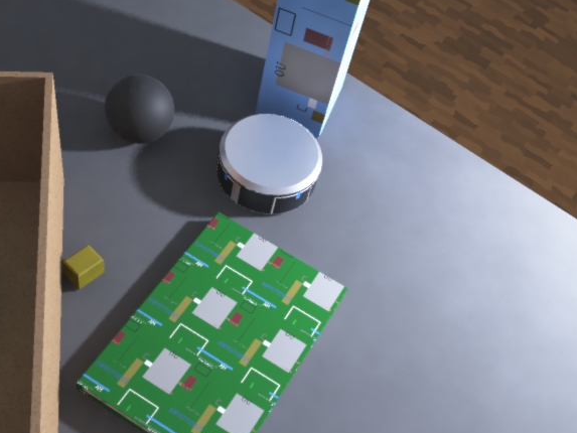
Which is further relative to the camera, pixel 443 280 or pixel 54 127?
pixel 443 280

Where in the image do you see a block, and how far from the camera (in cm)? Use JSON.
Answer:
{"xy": [84, 267], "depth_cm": 57.6}

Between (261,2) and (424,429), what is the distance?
1804 mm

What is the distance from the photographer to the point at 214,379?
1.811ft

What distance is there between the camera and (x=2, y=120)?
56.9 centimetres

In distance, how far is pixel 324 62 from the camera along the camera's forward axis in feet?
2.106

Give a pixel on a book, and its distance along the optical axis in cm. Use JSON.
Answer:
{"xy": [213, 344], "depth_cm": 56.6}

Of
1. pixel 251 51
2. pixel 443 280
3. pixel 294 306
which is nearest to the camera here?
pixel 294 306

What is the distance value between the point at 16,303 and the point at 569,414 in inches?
16.36

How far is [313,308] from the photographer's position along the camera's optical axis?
597 millimetres

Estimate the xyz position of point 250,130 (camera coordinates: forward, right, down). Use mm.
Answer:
(657, -31, -71)

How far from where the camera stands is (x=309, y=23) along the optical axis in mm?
617

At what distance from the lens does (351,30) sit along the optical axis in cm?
61.4

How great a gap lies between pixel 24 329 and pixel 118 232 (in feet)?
0.345

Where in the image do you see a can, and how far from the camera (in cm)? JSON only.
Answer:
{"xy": [268, 163], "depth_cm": 64.0}

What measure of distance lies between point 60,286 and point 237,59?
0.285m

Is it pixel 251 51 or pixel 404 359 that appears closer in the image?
pixel 404 359

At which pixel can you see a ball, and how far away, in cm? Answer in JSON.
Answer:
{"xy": [139, 109], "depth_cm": 63.1}

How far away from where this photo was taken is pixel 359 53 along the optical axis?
215.3cm

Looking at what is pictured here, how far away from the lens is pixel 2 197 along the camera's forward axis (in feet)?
2.027

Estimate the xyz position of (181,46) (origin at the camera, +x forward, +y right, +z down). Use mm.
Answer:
(748, -100, -159)
